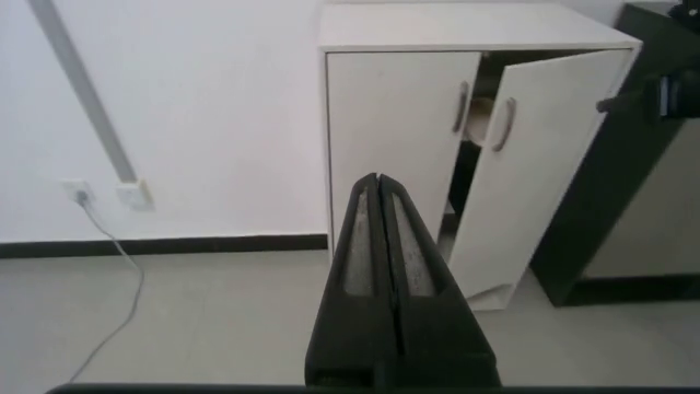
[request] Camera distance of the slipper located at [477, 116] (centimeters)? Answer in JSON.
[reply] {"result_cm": 72.8}
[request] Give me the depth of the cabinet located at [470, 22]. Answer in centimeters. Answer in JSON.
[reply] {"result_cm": 60.8}
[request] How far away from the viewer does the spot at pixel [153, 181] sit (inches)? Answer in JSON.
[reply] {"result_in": 38.7}
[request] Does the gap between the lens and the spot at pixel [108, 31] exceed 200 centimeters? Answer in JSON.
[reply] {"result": false}
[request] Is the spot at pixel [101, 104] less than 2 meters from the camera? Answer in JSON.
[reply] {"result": true}
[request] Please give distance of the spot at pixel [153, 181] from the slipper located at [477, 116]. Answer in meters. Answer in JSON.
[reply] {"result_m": 0.841}
